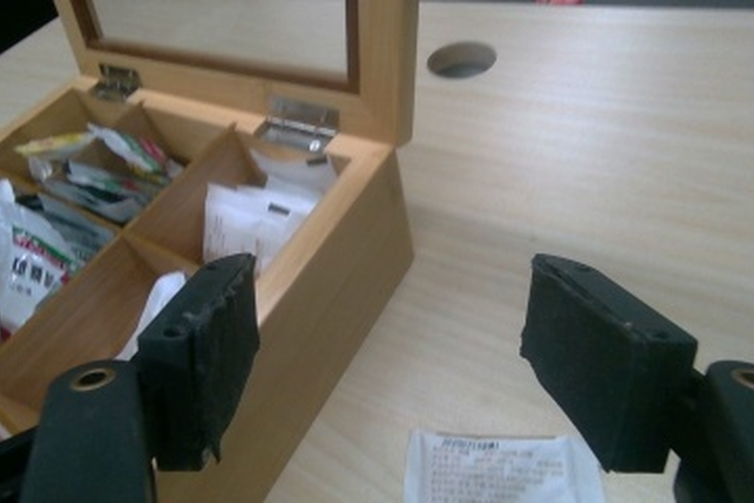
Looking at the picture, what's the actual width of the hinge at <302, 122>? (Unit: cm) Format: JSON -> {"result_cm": 1.9}
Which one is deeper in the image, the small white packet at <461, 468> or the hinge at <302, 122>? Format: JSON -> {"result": "hinge"}
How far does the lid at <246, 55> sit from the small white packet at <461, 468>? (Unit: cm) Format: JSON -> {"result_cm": 19.7}
